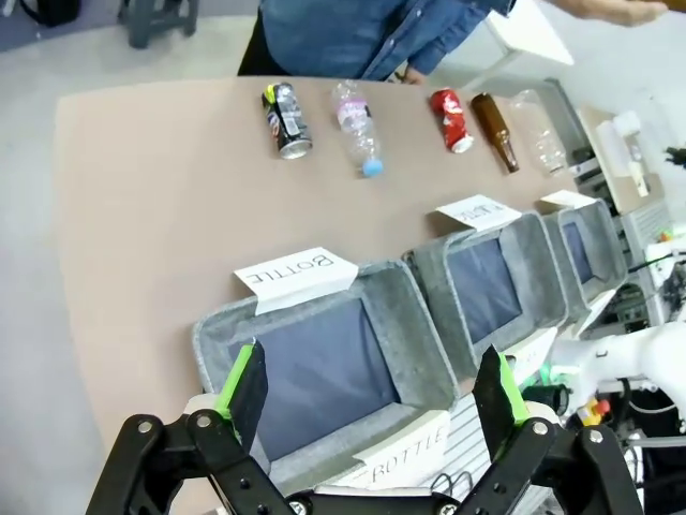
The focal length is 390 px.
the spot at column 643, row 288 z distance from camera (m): 1.49
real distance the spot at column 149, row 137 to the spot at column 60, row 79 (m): 1.16
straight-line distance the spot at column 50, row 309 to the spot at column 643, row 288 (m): 2.39
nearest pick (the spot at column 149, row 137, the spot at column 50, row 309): spot at column 149, row 137
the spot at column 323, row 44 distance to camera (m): 0.61
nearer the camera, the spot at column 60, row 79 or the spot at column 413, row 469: spot at column 413, row 469
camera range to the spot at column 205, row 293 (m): 0.48
